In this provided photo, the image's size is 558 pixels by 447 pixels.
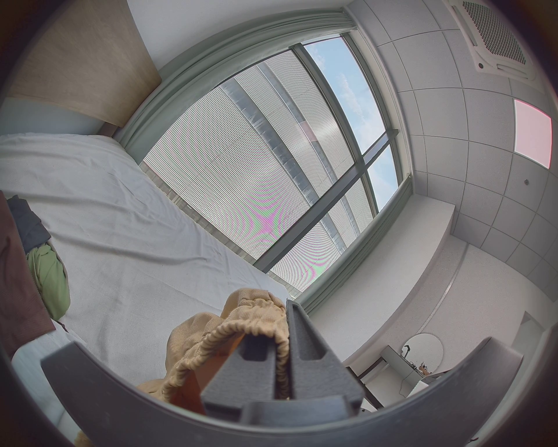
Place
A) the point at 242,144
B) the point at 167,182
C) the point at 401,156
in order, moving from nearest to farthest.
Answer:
the point at 167,182, the point at 242,144, the point at 401,156

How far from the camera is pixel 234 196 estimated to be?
47.16 inches

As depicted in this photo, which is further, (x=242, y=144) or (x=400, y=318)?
(x=400, y=318)

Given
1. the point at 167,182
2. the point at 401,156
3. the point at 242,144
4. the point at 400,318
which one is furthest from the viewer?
the point at 401,156

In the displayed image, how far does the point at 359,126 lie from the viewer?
1470 millimetres

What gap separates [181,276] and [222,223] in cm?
79.6

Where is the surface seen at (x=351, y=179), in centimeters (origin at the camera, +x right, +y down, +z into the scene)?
(79.9, -48.4, 151.7)

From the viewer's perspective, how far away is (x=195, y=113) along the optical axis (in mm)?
842

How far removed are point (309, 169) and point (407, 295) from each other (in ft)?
6.12

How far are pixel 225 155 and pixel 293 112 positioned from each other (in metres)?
0.72

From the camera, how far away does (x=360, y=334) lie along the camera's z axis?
4.555 ft

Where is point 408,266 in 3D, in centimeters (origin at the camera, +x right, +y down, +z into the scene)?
(169.4, 55.3, 155.0)

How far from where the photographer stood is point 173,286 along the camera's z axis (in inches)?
15.63

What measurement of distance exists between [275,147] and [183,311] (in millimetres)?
1260

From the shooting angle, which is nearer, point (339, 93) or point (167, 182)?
point (167, 182)

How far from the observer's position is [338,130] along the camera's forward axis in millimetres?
1398

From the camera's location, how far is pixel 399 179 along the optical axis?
2119 millimetres

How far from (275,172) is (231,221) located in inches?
22.22

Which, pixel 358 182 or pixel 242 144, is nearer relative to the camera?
pixel 242 144

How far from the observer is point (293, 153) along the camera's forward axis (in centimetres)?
128.8

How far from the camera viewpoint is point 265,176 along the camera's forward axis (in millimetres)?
1253

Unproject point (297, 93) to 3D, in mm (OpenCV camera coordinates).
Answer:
(174, -1169, 1093)

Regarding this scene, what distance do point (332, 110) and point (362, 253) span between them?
5.795 ft
